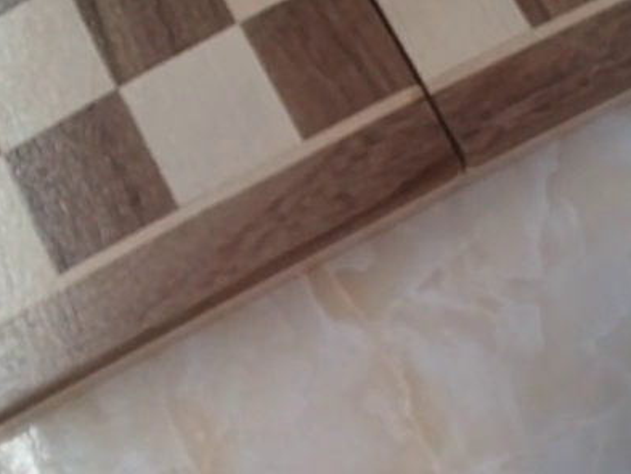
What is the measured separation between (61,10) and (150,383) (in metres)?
0.090

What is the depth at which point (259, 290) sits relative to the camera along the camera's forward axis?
7.26 inches

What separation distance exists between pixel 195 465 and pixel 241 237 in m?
0.060

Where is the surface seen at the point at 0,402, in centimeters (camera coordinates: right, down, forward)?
(-6.9, 3.6, 17.1)

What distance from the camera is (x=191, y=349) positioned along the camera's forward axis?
19.5cm

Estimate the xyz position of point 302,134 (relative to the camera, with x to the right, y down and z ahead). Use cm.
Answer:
(-0.3, -2.2, 17.4)

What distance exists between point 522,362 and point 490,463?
0.026 metres

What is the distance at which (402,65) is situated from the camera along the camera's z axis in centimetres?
17.6

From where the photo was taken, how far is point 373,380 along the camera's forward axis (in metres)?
0.193

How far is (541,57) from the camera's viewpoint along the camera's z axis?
0.574 ft

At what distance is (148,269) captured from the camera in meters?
0.172

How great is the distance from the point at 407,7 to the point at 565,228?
0.218 feet

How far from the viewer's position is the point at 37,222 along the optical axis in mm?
175

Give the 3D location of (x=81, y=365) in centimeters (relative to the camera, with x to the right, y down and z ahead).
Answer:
(-5.0, 2.7, 17.1)

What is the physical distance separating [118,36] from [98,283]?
0.181ft

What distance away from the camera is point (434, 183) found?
17.3 cm

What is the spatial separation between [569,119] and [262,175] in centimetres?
6.8

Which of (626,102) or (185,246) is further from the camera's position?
(626,102)

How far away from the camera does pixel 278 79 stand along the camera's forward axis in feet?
0.578

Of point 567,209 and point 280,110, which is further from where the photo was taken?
point 567,209

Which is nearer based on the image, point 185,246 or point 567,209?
point 185,246
